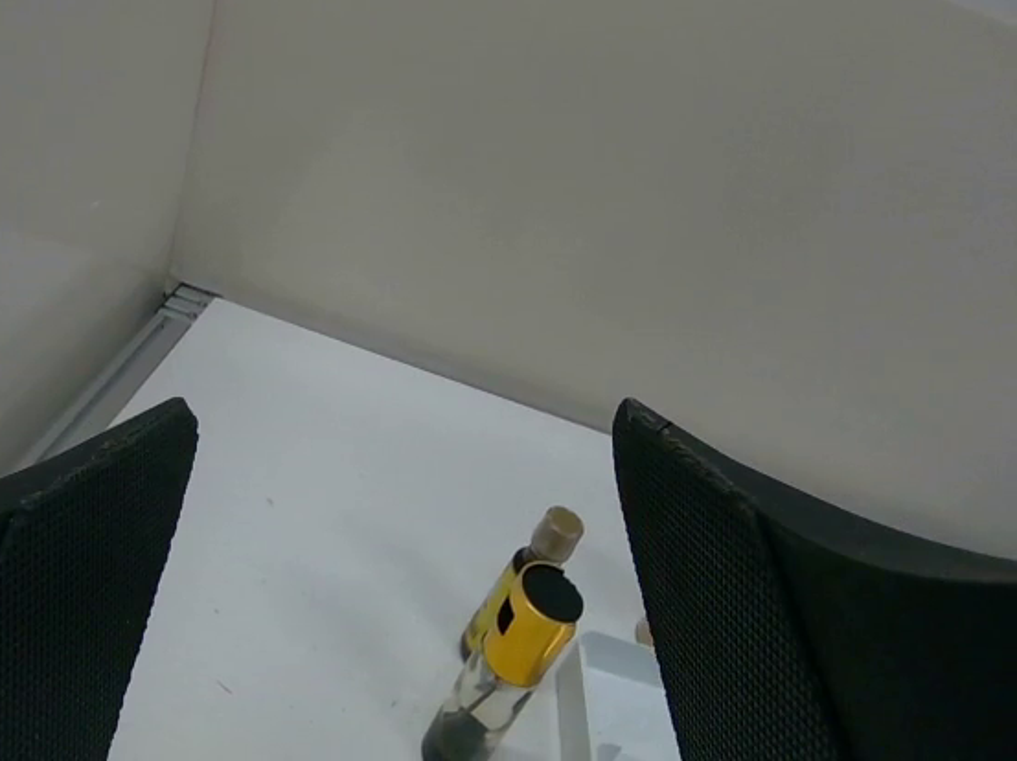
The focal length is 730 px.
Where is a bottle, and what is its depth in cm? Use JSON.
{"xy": [541, 609], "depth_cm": 38.4}
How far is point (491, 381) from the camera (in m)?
0.880
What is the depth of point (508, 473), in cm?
74.9
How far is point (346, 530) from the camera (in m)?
0.610
